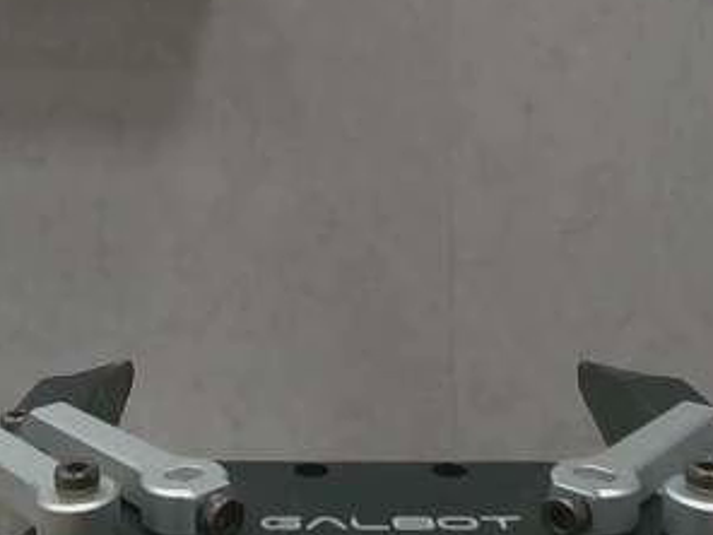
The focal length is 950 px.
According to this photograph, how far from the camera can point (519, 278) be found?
2.200 ft

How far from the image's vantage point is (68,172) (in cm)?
62.1

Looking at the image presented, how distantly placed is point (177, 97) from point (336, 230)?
5.54 inches

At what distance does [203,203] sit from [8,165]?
0.132 metres

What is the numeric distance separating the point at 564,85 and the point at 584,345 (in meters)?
0.185

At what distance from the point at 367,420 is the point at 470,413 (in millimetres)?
76

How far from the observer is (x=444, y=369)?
690 millimetres

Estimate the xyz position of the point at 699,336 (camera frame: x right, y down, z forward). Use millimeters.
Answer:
(244, 48, 691)

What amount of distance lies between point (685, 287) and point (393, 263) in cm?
20.9

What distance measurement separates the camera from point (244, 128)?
2.061 feet

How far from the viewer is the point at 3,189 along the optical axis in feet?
2.025

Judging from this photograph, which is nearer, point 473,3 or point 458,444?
point 473,3

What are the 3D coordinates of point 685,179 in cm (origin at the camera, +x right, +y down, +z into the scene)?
(23.0, -6.3, 66.9)

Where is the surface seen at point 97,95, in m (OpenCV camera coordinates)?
(-0.173, -0.115, 0.613)

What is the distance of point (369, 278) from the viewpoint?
660 millimetres

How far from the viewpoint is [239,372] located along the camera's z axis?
0.665 metres

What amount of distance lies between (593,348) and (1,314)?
41.2 centimetres

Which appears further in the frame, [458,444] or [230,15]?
[458,444]

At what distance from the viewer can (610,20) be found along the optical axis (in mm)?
643

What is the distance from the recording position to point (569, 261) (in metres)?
0.672
